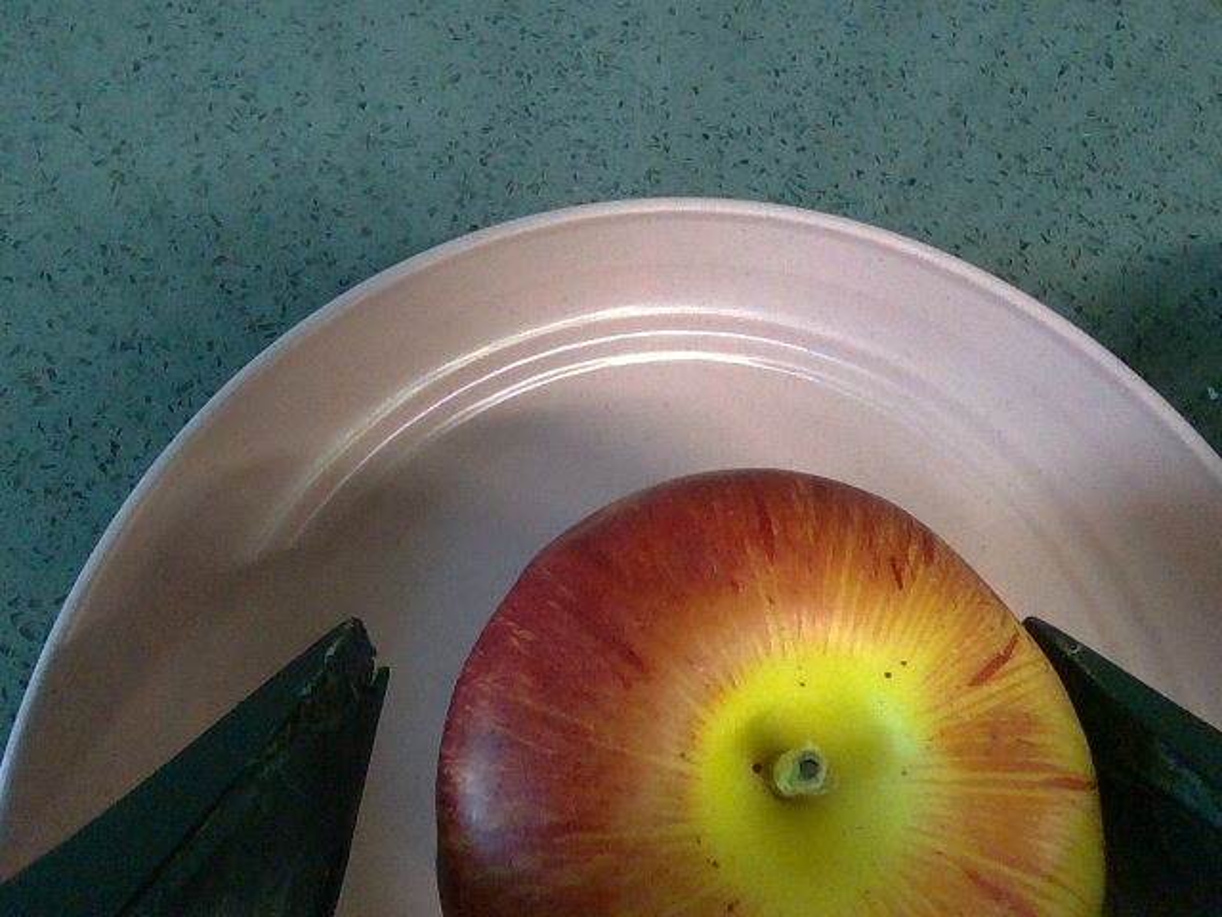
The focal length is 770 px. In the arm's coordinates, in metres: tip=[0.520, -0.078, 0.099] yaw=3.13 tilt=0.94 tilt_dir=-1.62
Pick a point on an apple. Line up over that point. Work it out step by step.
Apple: at (764, 707)
Going straight down, the gripper lands at: (677, 629)
Gap right in the image ~ 0.004 m
Gap up in the image ~ -0.013 m
Image right, in the arm's axes = (cos(yaw), sin(yaw)) = (cos(3.13), sin(3.13)) = (-1.000, 0.012)
Image up, in the arm's axes = (-sin(yaw), cos(yaw)) = (-0.012, -1.000)
Move = gap right * image right + gap up * image up = 0.004 * (-1.000, 0.012) + (-0.013) * (-0.012, -1.000) = (-0.004, 0.013) m
New position = tip + move = (0.520, -0.078) + (-0.004, 0.013) = (0.516, -0.065) m
Distance to move = sqrt((-0.004)**2 + 0.013**2) = 0.014 m
Lined up already (within 0.02 m)? 0.014 < 0.02, so yes
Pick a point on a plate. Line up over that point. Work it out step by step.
Plate: at (571, 363)
Going straight down, the gripper lands at: (677, 629)
Gap right in the image ~ -0.016 m
Gap up in the image ~ 0.056 m
Image right, in the arm's axes = (cos(yaw), sin(yaw)) = (cos(3.13), sin(3.13)) = (-1.000, 0.012)
Image up, in the arm's axes = (-sin(yaw), cos(yaw)) = (-0.012, -1.000)
Move = gap right * image right + gap up * image up = -0.016 * (-1.000, 0.012) + 0.056 * (-0.012, -1.000) = (0.015, -0.056) m
New position = tip + move = (0.520, -0.078) + (0.015, -0.056) = (0.535, -0.134) m
Distance to move = sqrt(0.015**2 + (-0.056)**2) = 0.058 m
Lined up already (within 0.02 m)? 0.058 >= 0.02, so no
